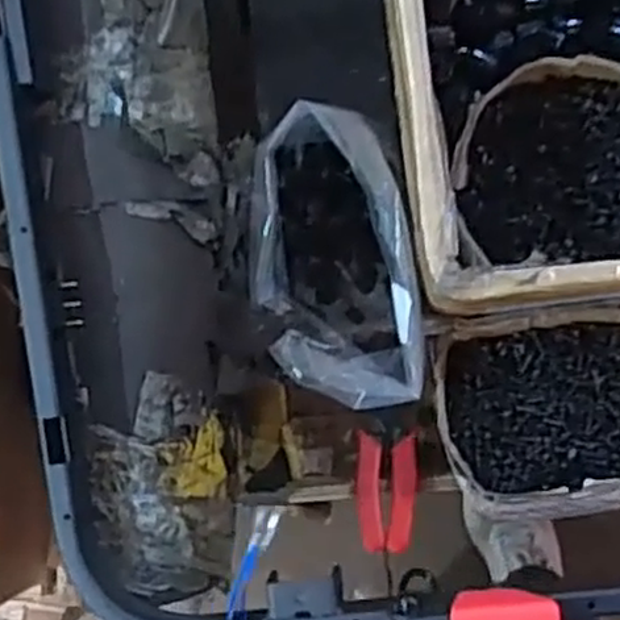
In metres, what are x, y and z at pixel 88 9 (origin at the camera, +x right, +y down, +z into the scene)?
(-0.128, -0.171, 0.551)

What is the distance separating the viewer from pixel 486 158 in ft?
2.155

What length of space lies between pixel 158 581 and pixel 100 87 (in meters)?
0.292

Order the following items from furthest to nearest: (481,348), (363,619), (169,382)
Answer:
(481,348)
(169,382)
(363,619)

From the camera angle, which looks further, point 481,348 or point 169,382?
point 481,348

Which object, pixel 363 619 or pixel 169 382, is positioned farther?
pixel 169 382

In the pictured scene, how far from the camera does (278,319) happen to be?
632 millimetres

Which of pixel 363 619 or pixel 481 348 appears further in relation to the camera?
pixel 481 348

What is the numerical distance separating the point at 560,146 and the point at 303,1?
25.7 centimetres

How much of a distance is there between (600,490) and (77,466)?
35.0 cm

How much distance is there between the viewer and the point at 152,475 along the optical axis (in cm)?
53.9

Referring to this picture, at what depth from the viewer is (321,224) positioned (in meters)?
0.714

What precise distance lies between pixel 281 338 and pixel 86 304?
0.533ft

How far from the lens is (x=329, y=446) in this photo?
0.754 meters

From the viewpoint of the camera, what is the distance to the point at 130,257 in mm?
551

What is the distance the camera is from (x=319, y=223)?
71.3 centimetres

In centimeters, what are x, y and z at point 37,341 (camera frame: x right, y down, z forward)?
(-15.3, 1.9, 51.1)

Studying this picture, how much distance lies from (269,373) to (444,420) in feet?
0.461

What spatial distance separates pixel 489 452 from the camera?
0.665 m

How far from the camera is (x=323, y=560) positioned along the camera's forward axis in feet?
4.466

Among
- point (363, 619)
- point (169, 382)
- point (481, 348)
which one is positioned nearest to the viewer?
point (363, 619)

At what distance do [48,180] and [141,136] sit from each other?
60 mm

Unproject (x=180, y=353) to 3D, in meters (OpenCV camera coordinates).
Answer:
(-0.082, 0.029, 0.577)
